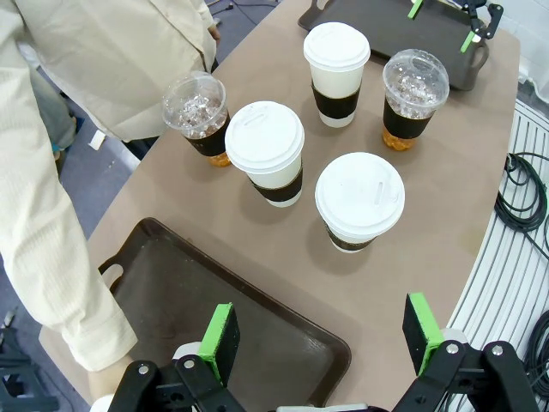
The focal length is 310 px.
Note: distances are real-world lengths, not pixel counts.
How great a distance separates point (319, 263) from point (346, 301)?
0.226 ft

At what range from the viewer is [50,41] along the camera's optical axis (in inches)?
14.16

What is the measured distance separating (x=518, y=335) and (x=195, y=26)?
3.029 feet

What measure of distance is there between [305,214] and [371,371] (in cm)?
25.3

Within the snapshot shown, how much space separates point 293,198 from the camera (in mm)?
463

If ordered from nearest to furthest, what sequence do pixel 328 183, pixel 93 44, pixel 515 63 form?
pixel 328 183
pixel 93 44
pixel 515 63

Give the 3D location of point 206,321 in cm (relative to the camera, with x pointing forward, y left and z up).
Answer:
(43.6, 10.1, -16.5)

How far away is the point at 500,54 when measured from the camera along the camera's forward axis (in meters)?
0.522

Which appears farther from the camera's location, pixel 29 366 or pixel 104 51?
pixel 29 366

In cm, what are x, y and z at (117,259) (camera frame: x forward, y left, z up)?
(46.6, 25.8, -8.1)

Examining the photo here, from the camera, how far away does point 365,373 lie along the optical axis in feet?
1.248

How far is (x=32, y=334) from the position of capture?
4.422 ft

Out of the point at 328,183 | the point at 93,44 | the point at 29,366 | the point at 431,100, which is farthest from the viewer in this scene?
the point at 29,366

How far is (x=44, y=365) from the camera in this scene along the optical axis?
127.4cm

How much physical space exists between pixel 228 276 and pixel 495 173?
47.8cm

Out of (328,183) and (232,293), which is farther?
(232,293)

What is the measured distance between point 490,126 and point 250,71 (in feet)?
1.586

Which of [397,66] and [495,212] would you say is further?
[495,212]

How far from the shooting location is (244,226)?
48.0 cm

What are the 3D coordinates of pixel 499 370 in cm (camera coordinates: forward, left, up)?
(7.0, -7.1, -5.0)

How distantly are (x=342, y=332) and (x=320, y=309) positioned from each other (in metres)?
0.046

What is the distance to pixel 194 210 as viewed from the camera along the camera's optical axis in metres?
0.502

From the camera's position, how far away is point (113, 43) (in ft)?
1.418
